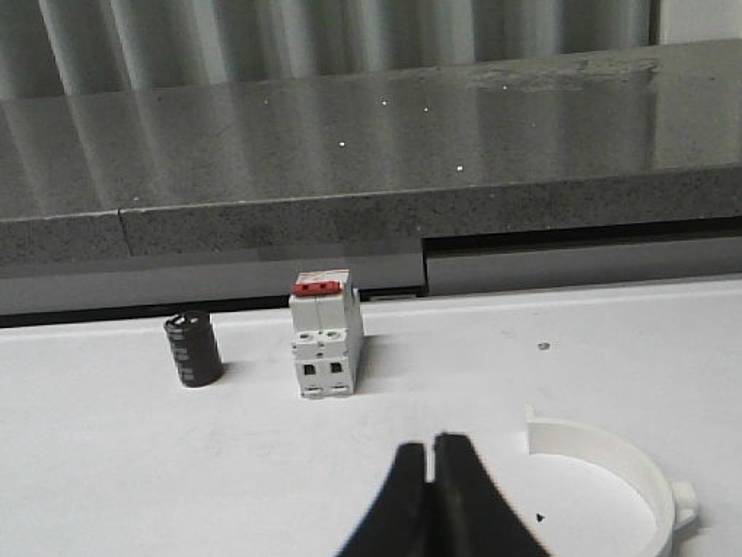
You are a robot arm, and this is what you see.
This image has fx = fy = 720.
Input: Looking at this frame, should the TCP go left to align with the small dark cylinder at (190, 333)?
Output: Yes
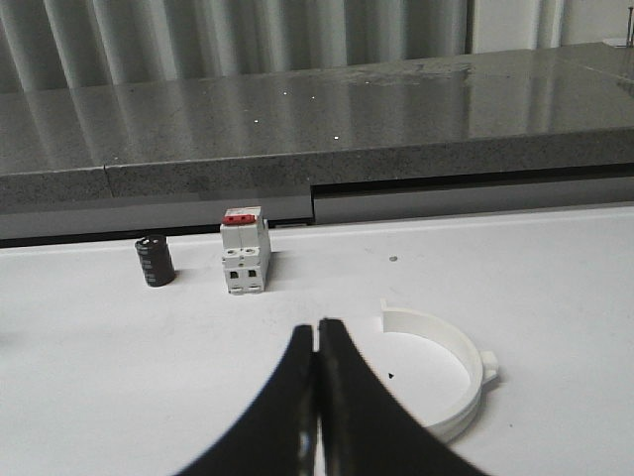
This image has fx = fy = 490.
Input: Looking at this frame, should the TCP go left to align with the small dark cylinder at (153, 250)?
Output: Yes
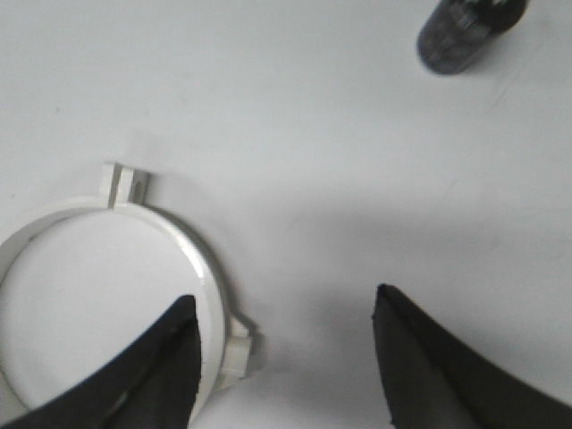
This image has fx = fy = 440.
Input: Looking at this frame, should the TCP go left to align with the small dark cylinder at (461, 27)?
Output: No
